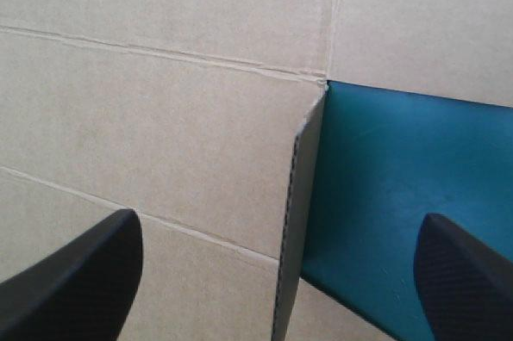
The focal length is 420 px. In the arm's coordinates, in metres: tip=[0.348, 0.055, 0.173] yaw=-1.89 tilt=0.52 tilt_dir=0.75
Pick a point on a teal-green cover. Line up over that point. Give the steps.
Teal-green cover: at (403, 156)
Going straight down, the gripper lands at: (364, 176)
Error right in the picture ≈ 0.017 m
Error up in the picture ≈ 0.012 m
Picture right, in the arm's axes = (cos(yaw), sin(yaw)) = (cos(-1.89), sin(-1.89)) = (-0.314, -0.949)
Picture up, in the arm's axes = (-sin(yaw), cos(yaw)) = (0.949, -0.314)
Move = error right × picture right + error up × picture up = 0.017 × (-0.314, -0.949) + 0.012 × (0.949, -0.314) = (0.006, -0.020) m
Target = tip + move = (0.348, 0.055) + (0.006, -0.020) = (0.354, 0.035) m
Distance to move = √(0.006² + (-0.020)²) = 0.021 m
Already lined up (within 0.02 m)? 0.021 ≥ 0.02, so no
